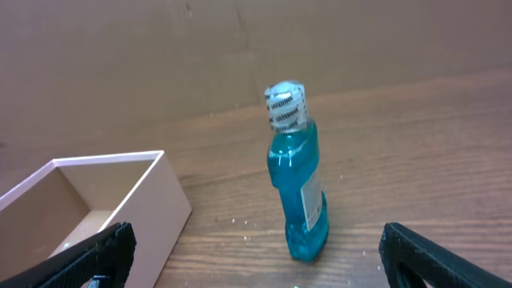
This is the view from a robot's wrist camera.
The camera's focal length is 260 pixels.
the mouthwash bottle side-to-side offset from the jaws (cm; use signs: + is left) ... -3
the box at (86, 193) forward distance from tips along the gripper's pointing direction (cm) ... 25
left or right from the fingertips to the box ... left
estimated depth of the mouthwash bottle (cm) ... 20
